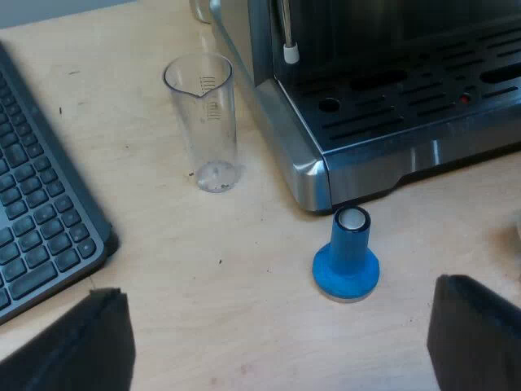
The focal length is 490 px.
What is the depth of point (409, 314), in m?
0.36
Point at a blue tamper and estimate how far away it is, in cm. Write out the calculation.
Position in the image: (348, 260)
Edge pixels: (317, 252), (372, 252)
Size in pixels = 372 - 317 = 55 px
Actual size ≈ 4.2 cm
Distance from the camera = focal length × actual size / size in pixels = 490 × 4.2 / 55 = 37.4 cm
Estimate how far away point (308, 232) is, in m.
0.41
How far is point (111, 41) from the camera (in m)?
0.62
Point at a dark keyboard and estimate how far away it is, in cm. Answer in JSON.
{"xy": [37, 212], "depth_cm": 41.9}
